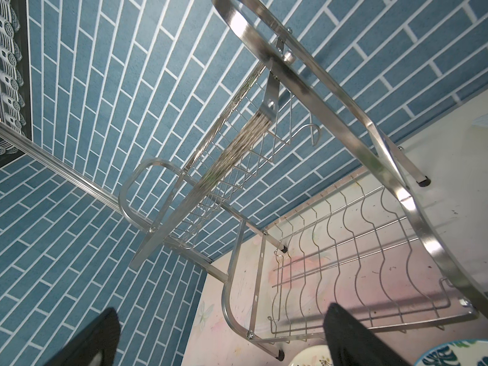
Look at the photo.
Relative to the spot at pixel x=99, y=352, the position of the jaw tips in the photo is higher.
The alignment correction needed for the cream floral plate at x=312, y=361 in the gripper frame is 5.6 inches to the right and 10.4 inches down.
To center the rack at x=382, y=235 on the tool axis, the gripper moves 11.6 inches to the right and 5.5 inches down.
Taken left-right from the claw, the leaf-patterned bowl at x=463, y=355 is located 8.1 inches to the right.
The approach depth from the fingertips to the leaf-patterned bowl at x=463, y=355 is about 1.4 inches.
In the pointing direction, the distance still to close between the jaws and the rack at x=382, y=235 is 9.4 inches.
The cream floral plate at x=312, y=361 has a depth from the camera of 12.5 inches.
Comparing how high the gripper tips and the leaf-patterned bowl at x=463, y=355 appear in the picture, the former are higher.
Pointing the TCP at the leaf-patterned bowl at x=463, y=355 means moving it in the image down.
